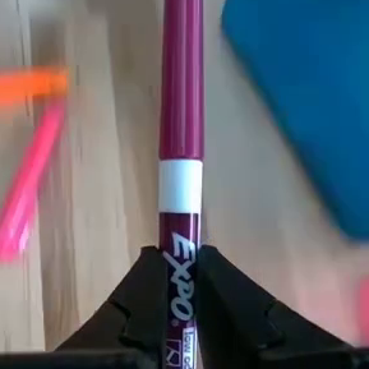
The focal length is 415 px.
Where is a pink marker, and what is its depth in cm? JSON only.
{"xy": [23, 193], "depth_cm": 20.1}
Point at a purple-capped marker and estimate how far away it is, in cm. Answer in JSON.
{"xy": [183, 105], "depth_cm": 10.0}
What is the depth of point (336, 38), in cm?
27.1
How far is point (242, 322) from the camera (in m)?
0.066
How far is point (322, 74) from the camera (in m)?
0.203
